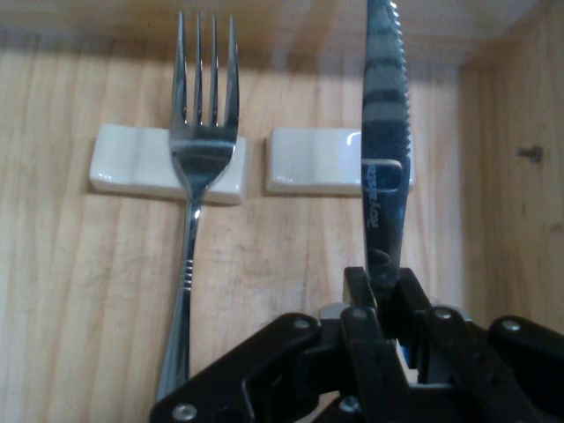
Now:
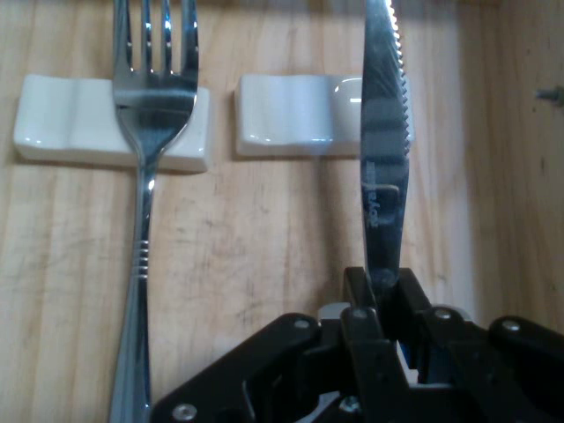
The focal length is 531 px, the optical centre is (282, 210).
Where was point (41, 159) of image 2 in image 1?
[110, 190]
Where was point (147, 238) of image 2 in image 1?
[192, 258]
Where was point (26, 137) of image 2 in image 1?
[99, 173]
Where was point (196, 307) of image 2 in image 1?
[229, 317]
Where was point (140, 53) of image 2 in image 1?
[192, 108]
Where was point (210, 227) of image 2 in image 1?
[242, 251]
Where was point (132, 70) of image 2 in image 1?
[186, 121]
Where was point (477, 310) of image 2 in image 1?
hidden
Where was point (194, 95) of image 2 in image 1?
[234, 143]
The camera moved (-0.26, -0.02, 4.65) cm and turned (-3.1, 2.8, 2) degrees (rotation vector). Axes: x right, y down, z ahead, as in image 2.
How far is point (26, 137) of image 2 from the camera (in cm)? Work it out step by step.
Match in image 1: (99, 173)
Lens distortion: small
With the camera's turn undone = (99, 173) rotated by (3.1, -2.8, -2) degrees = (67, 150)
Shift in x = 67 - 26 = 41 px
Pixels from centre = 67 - 282 = -215 px
Depth = (focal length * move right - pixels from centre * move ahead) / shift = (531 * (-0.26) - (-215) * 4.65) / 41 = (-138.06 - (-999.75)) / 41 = 861.69 / 41 = 21.0 cm
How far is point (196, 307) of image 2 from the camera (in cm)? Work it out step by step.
Match in image 1: (229, 317)
Lens distortion: small
With the camera's turn undone = (229, 317) rotated by (3.1, -2.8, -2) degrees = (207, 290)
Shift in y = 290 - 307 = -17 px
Pixels from centre = 290 - 210 = 80 px
Depth = (focal length * move down - pixels from centre * move ahead) / shift = (531 * (-0.02) - 80 * 4.65) / (-17) = (-10.62 - 372) / (-17) = -382.62 / (-17) = 22.5 cm
